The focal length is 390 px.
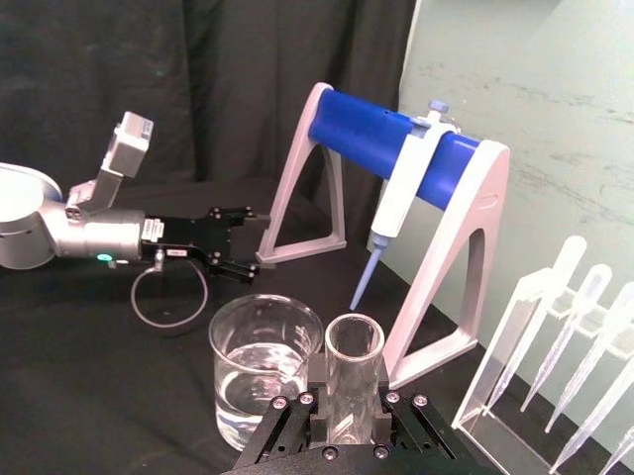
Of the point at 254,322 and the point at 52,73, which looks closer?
the point at 254,322

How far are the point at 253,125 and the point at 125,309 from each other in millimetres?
533

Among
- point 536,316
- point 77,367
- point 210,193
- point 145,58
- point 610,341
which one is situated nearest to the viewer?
point 610,341

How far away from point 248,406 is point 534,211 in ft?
2.127

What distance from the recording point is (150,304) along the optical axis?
508 millimetres

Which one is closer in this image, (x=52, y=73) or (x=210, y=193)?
(x=52, y=73)

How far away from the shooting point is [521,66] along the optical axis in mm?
703

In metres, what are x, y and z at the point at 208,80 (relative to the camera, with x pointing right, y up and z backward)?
(-0.220, 0.323, -0.795)

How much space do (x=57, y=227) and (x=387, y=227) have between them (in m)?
0.332

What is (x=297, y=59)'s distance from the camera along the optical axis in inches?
33.33

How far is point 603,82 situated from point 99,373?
2.617ft

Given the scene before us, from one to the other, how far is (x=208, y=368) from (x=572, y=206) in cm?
64.2

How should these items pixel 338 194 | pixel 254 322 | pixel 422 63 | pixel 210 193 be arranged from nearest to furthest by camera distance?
pixel 254 322 < pixel 338 194 < pixel 210 193 < pixel 422 63

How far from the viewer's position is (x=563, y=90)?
649 millimetres

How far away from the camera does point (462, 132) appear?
0.840 m

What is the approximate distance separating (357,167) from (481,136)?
322 mm

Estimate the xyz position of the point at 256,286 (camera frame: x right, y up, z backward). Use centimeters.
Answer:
(-8.8, -7.1, -57.5)

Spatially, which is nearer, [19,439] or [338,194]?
[19,439]

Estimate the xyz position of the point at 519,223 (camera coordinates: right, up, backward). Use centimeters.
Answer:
(39.8, 2.9, -75.8)

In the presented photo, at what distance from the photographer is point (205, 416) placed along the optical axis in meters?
0.380

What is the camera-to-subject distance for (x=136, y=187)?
820 mm

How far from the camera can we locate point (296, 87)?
0.880 meters

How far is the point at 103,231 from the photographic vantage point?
0.405 metres
